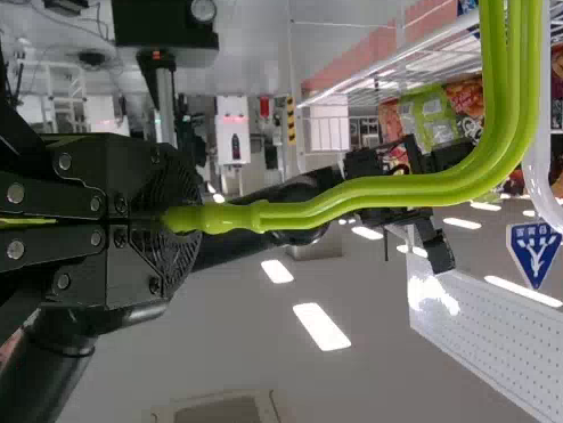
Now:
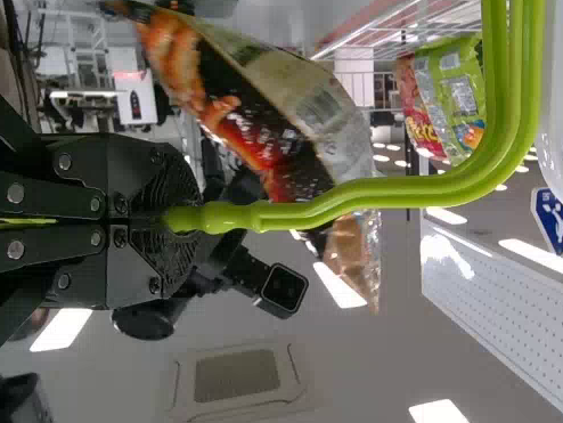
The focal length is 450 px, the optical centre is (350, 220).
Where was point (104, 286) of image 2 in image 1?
on the gripper
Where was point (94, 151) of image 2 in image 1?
on the gripper
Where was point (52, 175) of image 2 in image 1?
on the gripper
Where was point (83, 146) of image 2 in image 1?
on the gripper
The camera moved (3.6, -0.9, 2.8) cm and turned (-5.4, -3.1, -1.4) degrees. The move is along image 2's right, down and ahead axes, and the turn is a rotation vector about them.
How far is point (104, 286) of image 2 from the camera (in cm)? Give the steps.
In image 1: it moves with the camera, so can't triangulate
Depth by eye ≈ 14.8 cm
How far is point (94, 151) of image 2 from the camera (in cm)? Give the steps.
In image 1: it moves with the camera, so can't triangulate
Depth by eye ≈ 14.1 cm
